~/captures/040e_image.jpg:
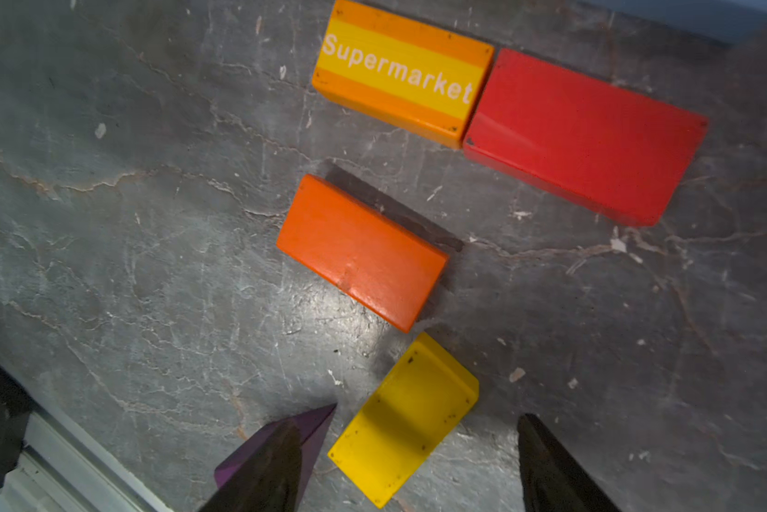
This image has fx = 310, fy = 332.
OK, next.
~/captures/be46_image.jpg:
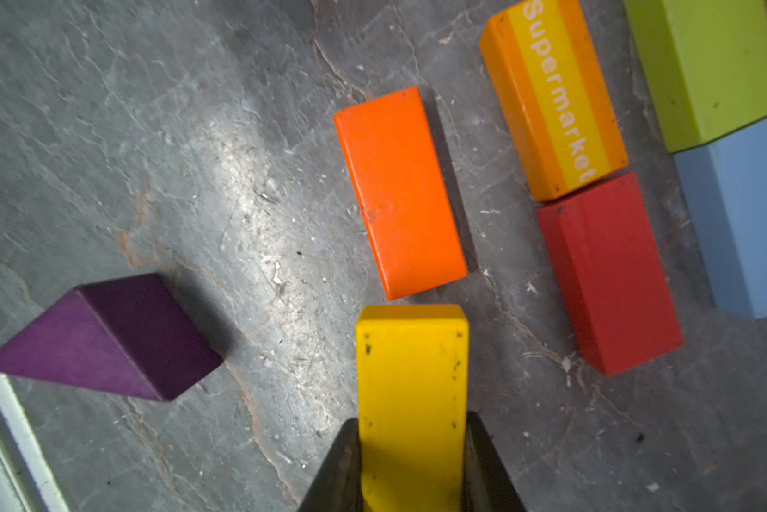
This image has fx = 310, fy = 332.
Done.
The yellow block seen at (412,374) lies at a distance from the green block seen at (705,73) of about 13 centimeters.
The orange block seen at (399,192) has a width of 3 centimeters.
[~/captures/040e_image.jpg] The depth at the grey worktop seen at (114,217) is 16 centimeters.
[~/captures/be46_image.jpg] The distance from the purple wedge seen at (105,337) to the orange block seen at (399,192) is 10 centimeters.
